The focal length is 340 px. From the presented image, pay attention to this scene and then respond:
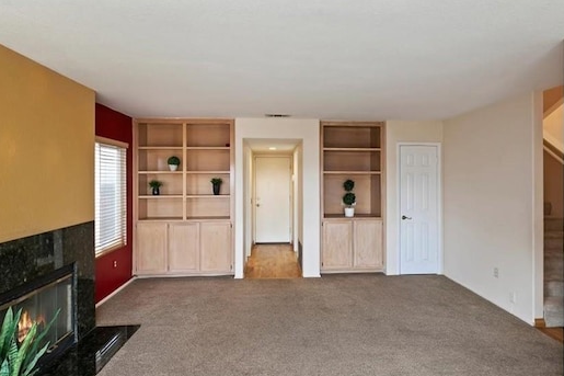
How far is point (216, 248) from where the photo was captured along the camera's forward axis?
530 cm

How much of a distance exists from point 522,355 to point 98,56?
13.8ft

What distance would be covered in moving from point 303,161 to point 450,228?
8.14ft

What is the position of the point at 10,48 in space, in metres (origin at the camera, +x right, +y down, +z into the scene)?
(-1.89, -0.97, 2.41)

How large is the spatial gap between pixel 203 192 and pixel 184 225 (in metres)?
0.65

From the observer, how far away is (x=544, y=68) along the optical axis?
2.63 meters

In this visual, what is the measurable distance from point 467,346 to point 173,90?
147 inches

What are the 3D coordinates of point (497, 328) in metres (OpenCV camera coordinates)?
(2.19, 1.42, 3.37)

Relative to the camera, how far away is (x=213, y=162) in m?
5.69

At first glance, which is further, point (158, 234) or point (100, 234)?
point (158, 234)

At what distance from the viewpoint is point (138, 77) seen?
120 inches

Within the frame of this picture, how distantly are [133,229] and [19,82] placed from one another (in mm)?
3058

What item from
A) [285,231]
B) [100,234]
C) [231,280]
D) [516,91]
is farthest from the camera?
[285,231]

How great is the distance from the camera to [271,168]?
828cm

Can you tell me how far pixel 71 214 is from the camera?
3.18 meters

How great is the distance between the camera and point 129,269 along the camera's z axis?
5.16 metres

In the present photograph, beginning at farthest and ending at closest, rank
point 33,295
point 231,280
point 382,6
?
point 231,280, point 33,295, point 382,6

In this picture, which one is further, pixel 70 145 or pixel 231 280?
pixel 231 280

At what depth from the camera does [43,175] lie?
280 centimetres

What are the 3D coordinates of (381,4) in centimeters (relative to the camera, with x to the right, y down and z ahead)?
(51, -94, 169)

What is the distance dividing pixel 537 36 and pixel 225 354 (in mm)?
3307

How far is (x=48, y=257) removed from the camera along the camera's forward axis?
2.86m

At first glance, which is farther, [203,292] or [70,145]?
[203,292]
